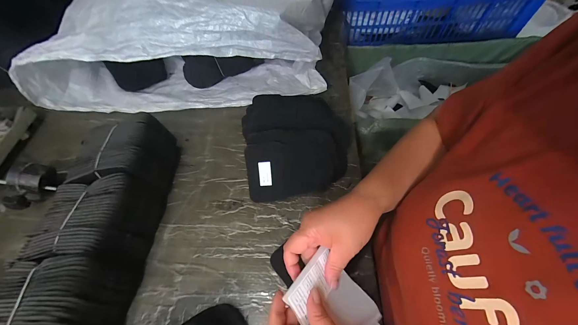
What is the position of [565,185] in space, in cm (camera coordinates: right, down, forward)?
(18.7, 1.5, 16.4)

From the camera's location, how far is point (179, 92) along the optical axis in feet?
1.914

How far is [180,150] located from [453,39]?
0.947 meters

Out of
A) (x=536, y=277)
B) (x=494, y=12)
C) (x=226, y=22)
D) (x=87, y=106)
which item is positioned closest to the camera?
(x=536, y=277)

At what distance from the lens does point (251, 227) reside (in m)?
0.415

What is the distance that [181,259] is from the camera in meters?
0.396

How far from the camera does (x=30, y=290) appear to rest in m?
0.292

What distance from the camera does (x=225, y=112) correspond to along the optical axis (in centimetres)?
54.0

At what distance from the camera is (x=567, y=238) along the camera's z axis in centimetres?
15.8

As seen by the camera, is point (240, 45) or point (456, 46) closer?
point (240, 45)

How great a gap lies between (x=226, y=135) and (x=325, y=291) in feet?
1.177

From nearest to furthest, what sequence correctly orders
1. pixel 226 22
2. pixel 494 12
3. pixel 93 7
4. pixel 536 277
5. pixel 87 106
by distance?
pixel 536 277, pixel 226 22, pixel 93 7, pixel 87 106, pixel 494 12

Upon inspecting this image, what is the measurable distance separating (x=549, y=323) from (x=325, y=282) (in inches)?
7.28

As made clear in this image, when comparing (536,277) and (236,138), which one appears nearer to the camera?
(536,277)

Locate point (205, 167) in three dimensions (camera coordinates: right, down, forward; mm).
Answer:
(-165, 11, 482)

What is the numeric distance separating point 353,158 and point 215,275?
12.27 inches

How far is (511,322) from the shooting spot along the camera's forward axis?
17.2cm

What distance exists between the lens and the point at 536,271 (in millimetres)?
167

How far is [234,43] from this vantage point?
390mm

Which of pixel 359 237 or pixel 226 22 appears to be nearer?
pixel 359 237

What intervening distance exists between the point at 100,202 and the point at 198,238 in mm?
150

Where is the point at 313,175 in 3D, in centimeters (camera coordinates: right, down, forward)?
(4.4, 2.3, 43.5)

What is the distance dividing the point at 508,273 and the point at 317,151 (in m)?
0.295
